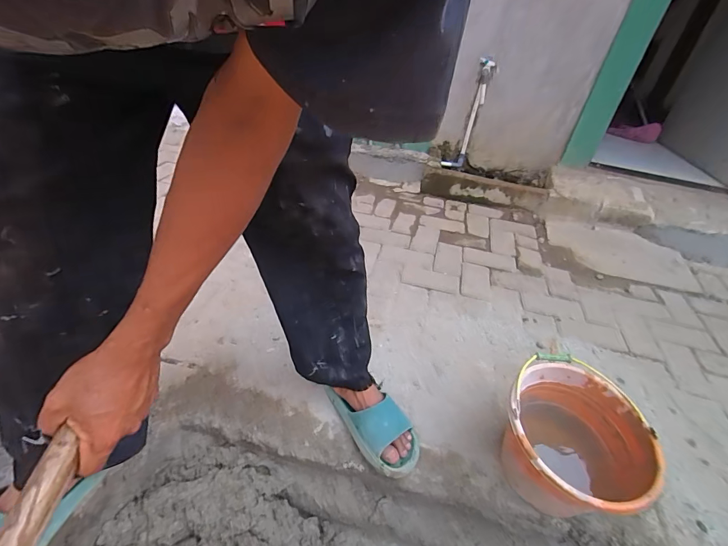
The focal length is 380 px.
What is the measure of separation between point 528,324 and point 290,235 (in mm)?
944

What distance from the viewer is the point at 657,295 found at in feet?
4.89

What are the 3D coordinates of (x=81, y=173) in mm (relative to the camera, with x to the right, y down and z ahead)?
(-341, -120, 455)

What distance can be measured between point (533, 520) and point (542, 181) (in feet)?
5.92

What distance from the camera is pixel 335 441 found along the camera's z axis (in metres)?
0.86

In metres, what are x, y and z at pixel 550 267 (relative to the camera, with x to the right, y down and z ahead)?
(0.750, -0.024, 1.518)

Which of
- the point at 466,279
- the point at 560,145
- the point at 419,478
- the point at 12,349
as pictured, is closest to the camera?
the point at 12,349

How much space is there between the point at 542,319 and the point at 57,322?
1269mm

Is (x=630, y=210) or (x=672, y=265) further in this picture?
(x=630, y=210)

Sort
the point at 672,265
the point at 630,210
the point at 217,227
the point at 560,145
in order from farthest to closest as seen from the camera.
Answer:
the point at 560,145 → the point at 630,210 → the point at 672,265 → the point at 217,227

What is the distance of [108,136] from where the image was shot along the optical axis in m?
0.46

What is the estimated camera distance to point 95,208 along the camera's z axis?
487mm

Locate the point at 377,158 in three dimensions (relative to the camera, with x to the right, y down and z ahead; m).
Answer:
(0.081, -0.669, 2.205)

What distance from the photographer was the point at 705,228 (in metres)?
1.74

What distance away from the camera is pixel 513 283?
1.43m

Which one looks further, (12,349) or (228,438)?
(228,438)

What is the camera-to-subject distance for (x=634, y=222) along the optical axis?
1.82 meters

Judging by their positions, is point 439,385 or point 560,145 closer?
point 439,385

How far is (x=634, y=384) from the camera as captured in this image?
41.85 inches

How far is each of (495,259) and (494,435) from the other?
83.8 centimetres

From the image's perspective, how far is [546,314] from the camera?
1325 mm

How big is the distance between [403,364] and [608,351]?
651 millimetres

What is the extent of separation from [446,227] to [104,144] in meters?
1.47
